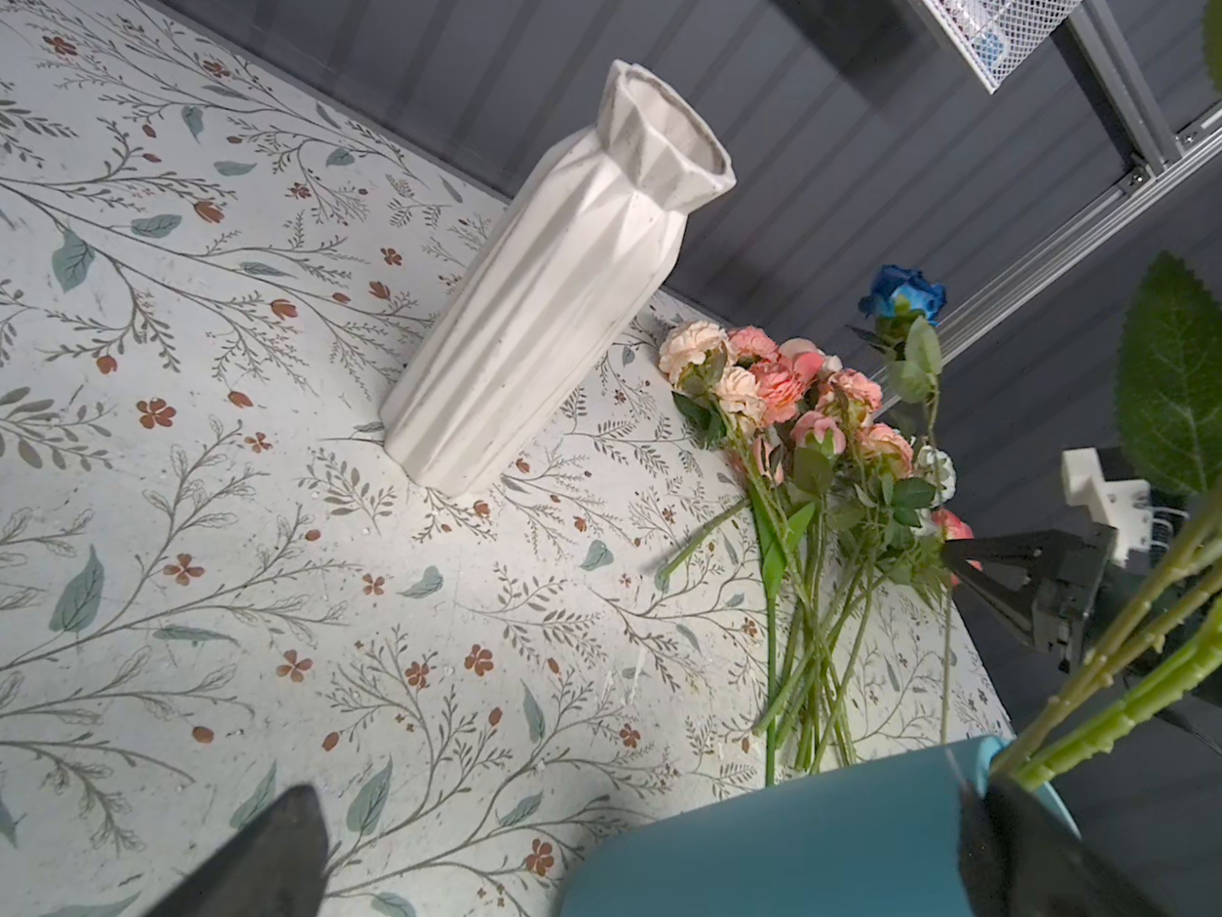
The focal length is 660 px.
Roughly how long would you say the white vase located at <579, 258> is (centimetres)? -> 24.5 centimetres
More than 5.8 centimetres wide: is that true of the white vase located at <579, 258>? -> Yes
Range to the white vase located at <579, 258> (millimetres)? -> 297 millimetres
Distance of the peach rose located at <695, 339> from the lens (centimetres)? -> 62.3 centimetres
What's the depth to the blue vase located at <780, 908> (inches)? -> 8.9 inches
